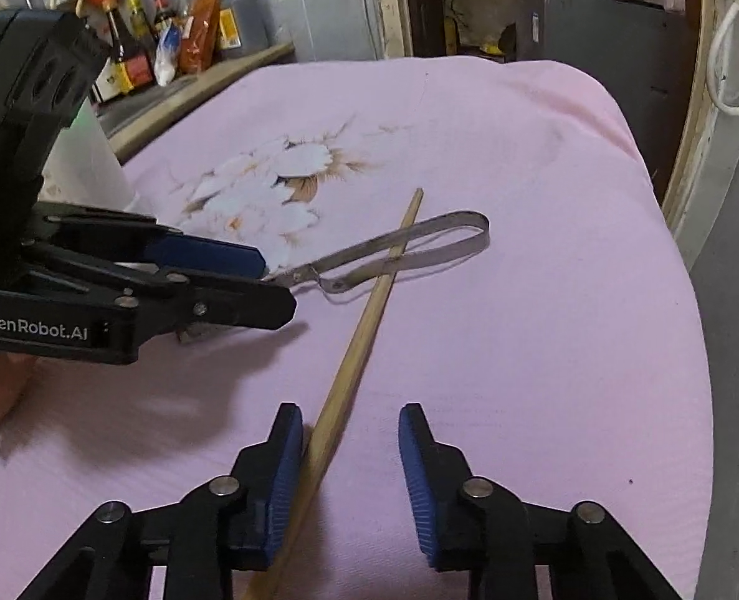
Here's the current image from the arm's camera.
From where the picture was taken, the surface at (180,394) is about 14.1 centimetres away.
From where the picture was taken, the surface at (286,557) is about 9.6 centimetres away.
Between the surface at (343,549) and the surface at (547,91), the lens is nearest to the surface at (343,549).
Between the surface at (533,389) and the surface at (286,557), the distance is 9.9 centimetres.
